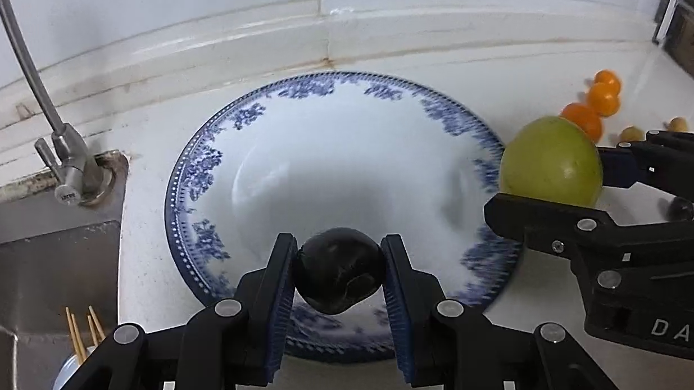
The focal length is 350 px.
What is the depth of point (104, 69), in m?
0.244
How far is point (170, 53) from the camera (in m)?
0.257
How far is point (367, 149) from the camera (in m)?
0.228
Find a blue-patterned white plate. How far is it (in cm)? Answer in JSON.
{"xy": [343, 123], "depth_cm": 24.5}
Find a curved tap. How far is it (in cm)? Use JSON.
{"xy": [62, 157], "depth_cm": 18.8}
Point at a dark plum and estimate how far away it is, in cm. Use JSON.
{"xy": [337, 272], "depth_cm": 9.8}
